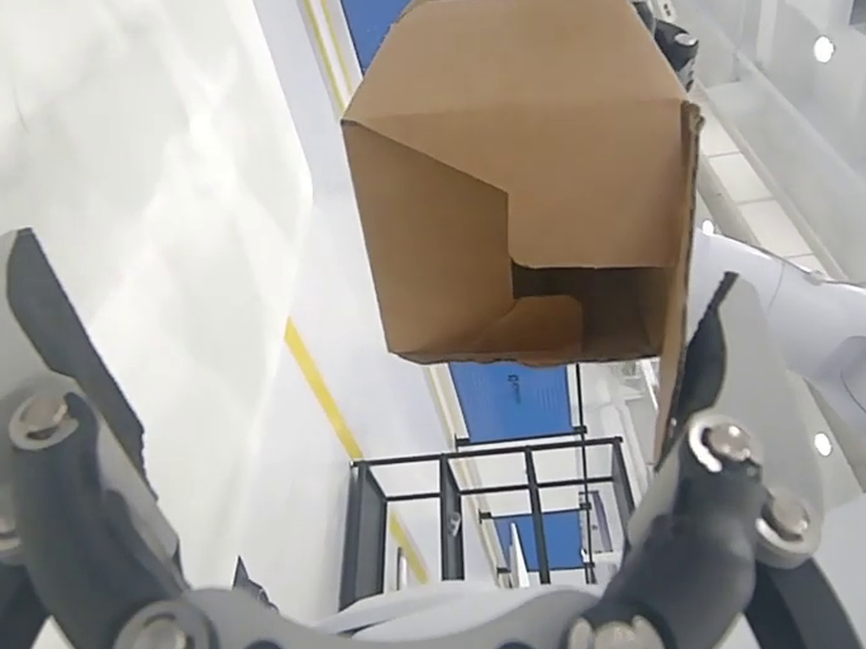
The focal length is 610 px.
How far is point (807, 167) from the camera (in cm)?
488.0
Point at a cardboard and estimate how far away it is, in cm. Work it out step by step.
Position in the image: (519, 139)
Edge pixels: (349, 167), (695, 198)
Apparent size = √((695 - 349)² + (198 - 167)²) = 347 px
Actual size ≈ 7.6 cm
Depth = focal length × actual size / apparent size = 610 × 7.6 / 347 = 13.4 cm
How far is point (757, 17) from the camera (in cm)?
518.0
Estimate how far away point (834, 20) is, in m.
4.424
